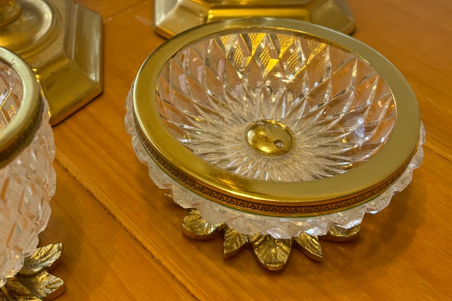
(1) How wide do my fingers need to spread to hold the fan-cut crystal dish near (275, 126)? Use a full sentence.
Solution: The real-world width of the fan-cut crystal dish near (275, 126) is close to 120 millimeters.
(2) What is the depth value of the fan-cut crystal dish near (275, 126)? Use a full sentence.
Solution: Relative to the camera, the fan-cut crystal dish near (275, 126) sits at a depth of 431 millimeters.
